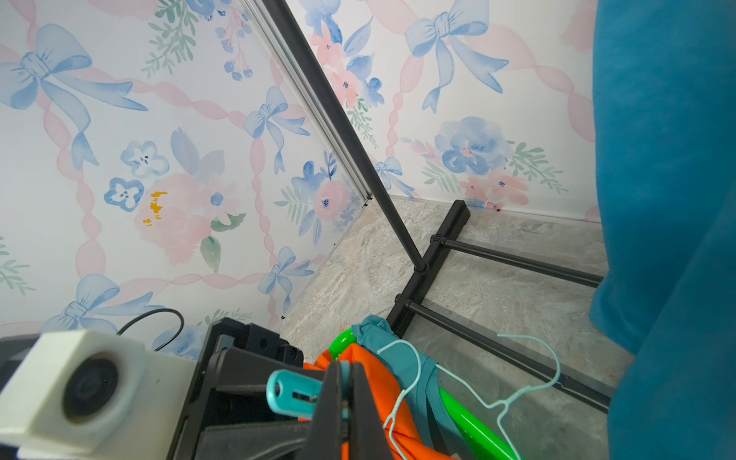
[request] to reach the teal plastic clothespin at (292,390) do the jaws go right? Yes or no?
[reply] No
